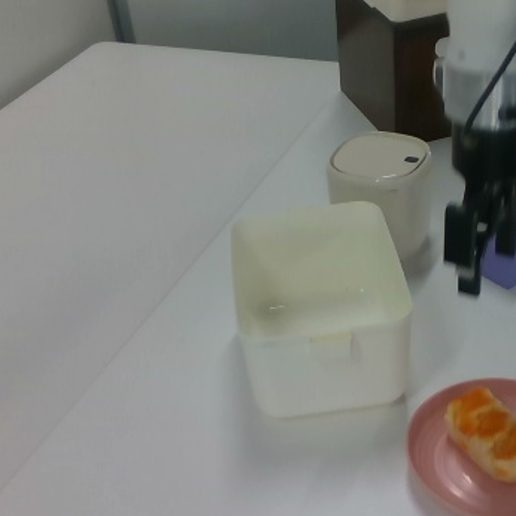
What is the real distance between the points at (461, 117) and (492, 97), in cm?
3.6
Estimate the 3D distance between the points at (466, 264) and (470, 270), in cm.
2.5
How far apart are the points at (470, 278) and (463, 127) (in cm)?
14.2
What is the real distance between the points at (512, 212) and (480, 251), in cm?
7.8
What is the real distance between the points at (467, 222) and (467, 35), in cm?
16.2
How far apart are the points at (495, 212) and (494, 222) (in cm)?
1.0
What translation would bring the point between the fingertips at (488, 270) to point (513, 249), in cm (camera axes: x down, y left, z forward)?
-2.1, -2.9, 2.0
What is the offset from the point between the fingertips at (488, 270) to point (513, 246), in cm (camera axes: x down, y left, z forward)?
-2.4, -2.9, 1.8
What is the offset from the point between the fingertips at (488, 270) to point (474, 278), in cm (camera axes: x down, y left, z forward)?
0.7, 2.1, -4.6
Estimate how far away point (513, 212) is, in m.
0.895
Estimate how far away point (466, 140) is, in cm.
80.6
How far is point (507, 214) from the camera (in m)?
0.912
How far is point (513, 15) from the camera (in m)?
0.730
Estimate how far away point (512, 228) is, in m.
0.915
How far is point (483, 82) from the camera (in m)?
0.762
